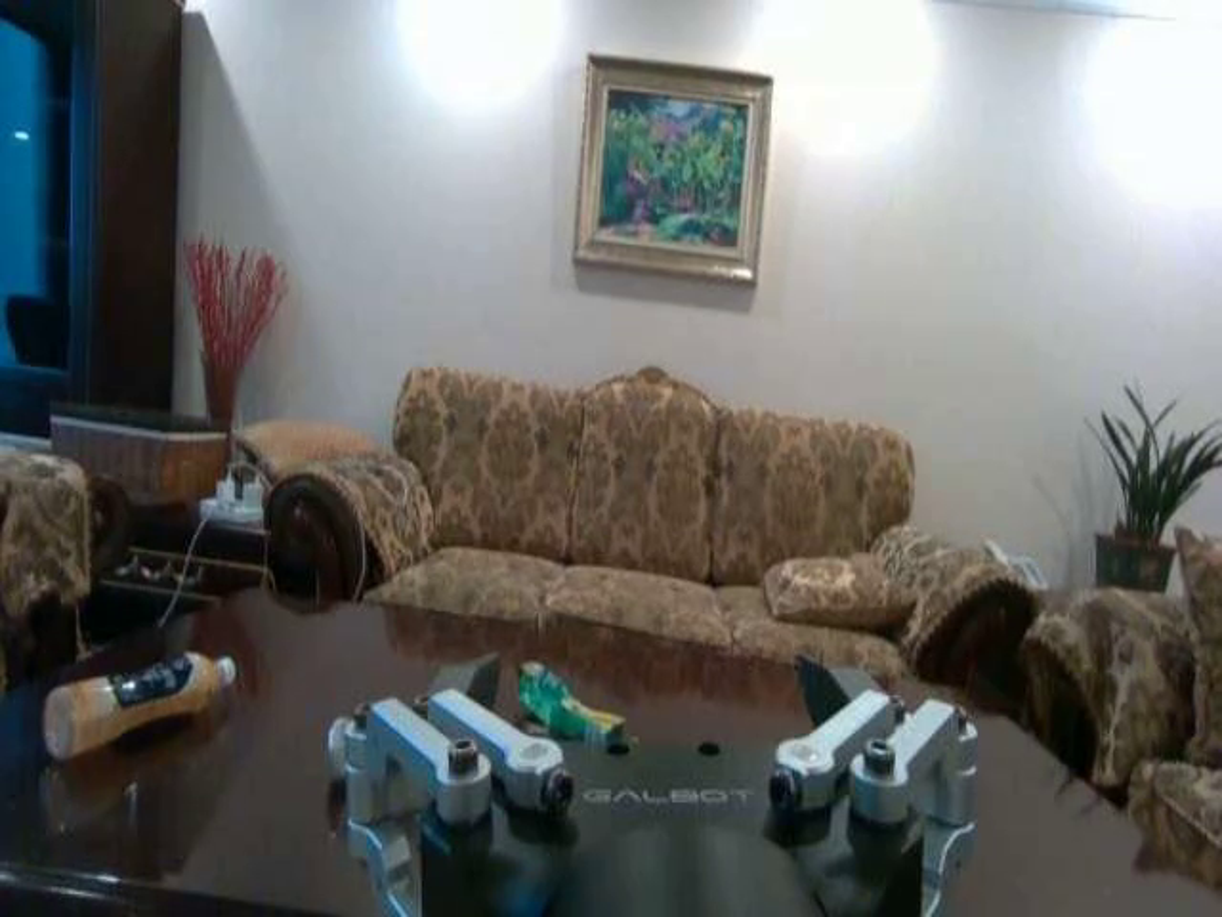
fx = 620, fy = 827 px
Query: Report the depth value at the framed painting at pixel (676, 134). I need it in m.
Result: 2.662 metres.
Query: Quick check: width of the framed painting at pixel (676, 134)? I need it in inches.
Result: 31.2 inches.
